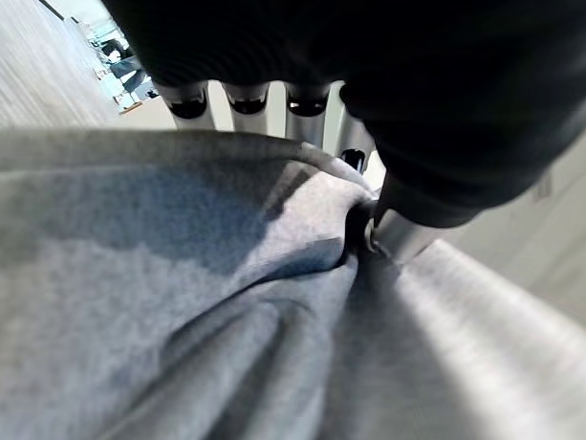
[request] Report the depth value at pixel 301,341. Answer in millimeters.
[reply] Approx. 82 mm.
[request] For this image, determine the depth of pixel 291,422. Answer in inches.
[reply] Approx. 2.7 in.
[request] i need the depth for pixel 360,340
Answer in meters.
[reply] Approx. 0.094 m.
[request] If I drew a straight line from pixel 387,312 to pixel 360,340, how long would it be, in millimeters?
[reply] Approx. 15 mm.
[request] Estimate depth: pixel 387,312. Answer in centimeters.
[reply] Approx. 10.1 cm.
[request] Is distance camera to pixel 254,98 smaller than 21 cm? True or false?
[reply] True.
